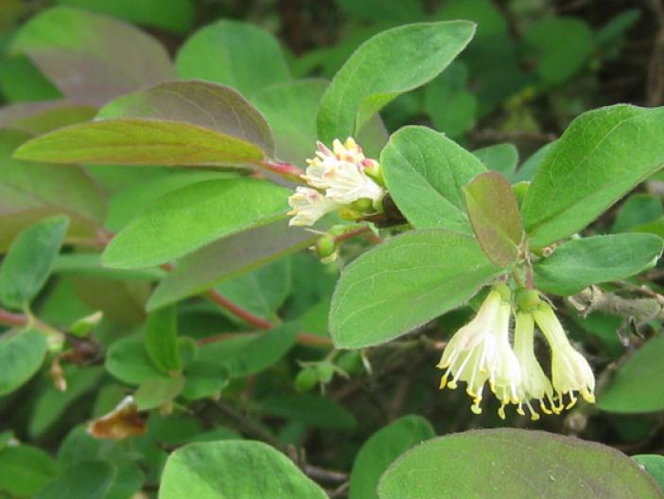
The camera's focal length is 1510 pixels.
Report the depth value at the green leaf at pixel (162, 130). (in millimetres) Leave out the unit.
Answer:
217
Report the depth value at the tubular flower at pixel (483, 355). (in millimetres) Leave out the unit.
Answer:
205
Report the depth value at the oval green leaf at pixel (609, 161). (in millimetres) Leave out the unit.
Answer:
200
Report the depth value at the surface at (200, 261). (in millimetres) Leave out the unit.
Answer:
241
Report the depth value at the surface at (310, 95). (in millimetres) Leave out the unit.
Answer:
262
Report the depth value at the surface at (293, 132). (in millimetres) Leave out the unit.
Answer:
256
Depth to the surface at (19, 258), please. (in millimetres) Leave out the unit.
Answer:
275
